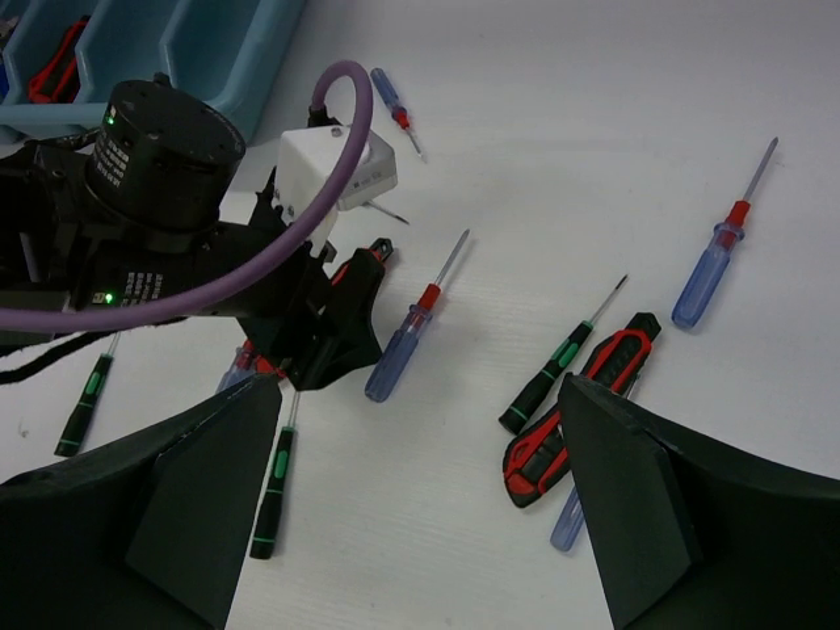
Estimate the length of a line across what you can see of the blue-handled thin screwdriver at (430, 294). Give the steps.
Real size ≈ 15.7 cm
Opposite edges: (372, 400), (466, 229)
Size in pixels = sqrt((466 - 372)^2 + (400 - 229)^2) = 195 px
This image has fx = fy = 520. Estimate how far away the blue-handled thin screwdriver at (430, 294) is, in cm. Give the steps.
Depth = focal length * real size / size in pixels = 520 * 15.7 / 195 = 41.9 cm
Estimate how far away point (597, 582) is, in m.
0.32
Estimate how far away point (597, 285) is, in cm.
38.9
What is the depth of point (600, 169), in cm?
42.2
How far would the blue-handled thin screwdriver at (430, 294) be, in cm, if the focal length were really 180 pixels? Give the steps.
Depth = focal length * real size / size in pixels = 180 * 15.7 / 195 = 14.5 cm
